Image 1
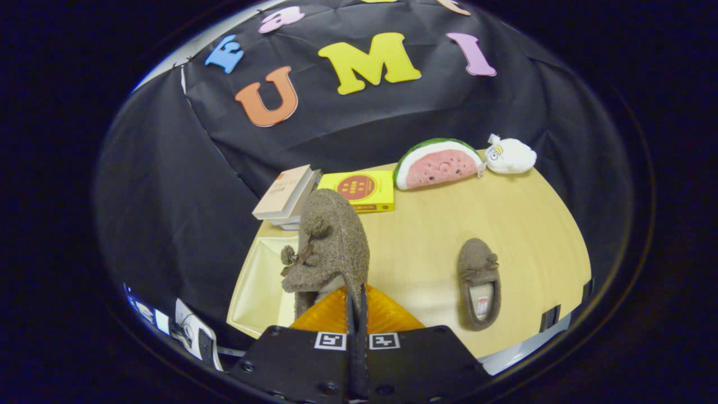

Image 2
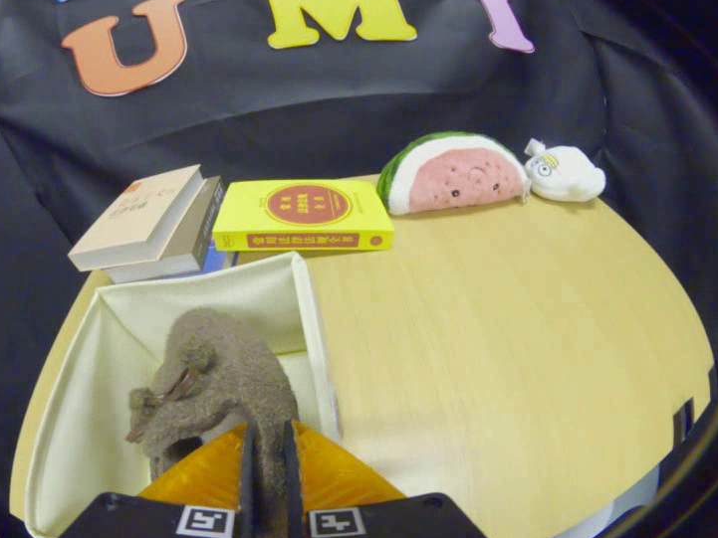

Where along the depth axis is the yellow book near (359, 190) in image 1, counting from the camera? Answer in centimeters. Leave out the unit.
57.7
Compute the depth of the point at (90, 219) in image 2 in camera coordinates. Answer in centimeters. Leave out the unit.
66.1
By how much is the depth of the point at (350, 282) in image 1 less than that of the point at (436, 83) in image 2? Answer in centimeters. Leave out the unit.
55.4
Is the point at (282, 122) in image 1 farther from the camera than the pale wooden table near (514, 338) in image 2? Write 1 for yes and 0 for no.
1
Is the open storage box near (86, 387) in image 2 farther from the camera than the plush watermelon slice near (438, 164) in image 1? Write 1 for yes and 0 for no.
0
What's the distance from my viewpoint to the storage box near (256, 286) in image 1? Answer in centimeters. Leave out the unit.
32.5
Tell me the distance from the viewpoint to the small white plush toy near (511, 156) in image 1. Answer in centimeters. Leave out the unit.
42.5
